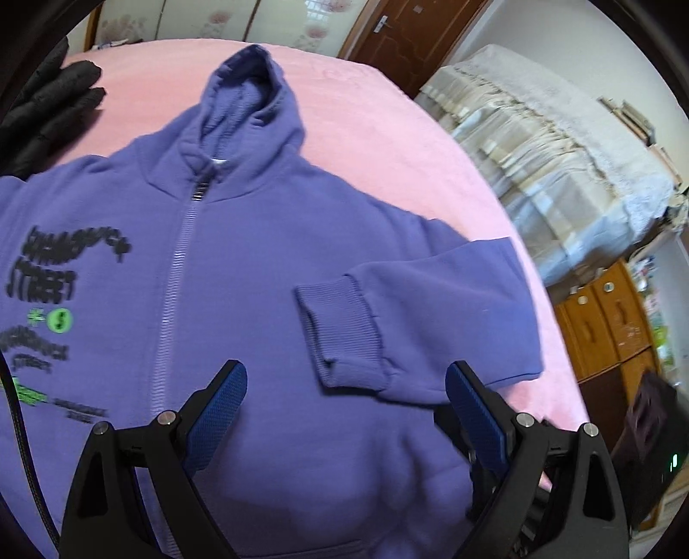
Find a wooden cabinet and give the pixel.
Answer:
[611,326]

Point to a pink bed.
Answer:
(388, 142)

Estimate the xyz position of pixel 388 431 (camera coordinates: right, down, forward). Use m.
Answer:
(0.031, 0.100, 0.166)

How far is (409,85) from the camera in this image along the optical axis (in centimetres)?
206.8

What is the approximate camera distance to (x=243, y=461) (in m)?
0.123

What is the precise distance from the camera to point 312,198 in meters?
0.254

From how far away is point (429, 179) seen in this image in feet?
1.312

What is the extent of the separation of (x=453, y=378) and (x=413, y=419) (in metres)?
0.097

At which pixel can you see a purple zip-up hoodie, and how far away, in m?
(242, 241), 0.200 m

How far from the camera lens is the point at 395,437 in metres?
0.165

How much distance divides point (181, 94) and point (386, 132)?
1.331 feet

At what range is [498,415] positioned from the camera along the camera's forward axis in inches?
2.67

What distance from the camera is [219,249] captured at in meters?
0.188

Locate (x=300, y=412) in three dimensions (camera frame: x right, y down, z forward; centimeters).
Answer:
(-2.7, 7.7, 15.3)

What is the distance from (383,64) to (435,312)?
275.9cm

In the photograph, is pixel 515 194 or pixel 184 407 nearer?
pixel 184 407

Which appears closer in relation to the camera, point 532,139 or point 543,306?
point 543,306

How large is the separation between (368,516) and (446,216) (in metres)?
0.367

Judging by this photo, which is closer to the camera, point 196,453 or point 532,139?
point 196,453

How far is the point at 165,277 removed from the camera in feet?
0.523
